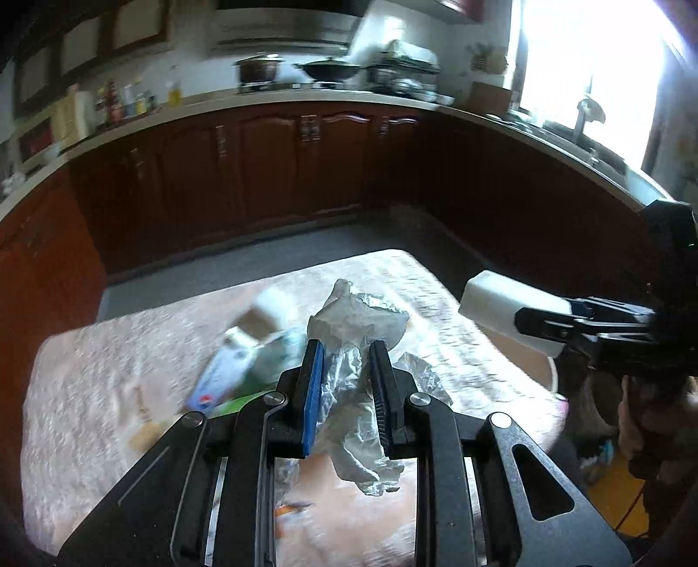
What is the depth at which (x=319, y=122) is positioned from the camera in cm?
112.4

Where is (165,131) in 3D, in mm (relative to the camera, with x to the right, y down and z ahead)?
(-755, -647, 805)

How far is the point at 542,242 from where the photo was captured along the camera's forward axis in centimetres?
103.7

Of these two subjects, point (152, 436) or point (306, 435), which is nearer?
point (306, 435)

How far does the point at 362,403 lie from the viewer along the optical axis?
113 mm

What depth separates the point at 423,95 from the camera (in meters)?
1.401

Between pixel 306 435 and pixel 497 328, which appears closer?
pixel 306 435

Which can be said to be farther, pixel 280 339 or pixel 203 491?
pixel 280 339

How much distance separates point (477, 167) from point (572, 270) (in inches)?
28.90

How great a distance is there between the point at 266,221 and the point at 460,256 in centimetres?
112.0

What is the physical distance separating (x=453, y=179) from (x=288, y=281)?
4.515 feet

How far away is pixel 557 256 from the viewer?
3.203 ft

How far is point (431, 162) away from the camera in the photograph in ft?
4.979

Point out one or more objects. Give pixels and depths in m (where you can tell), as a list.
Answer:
- crumpled white plastic bag (358,322): 0.119 m
- blue-and-white carton (227,371): 0.300 m
- table (87,392)

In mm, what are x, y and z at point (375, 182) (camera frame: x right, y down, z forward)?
(178, -616, 1519)

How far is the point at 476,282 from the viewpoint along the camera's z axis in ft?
0.560

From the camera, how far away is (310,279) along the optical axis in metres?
0.460

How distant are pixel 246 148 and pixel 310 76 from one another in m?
0.616
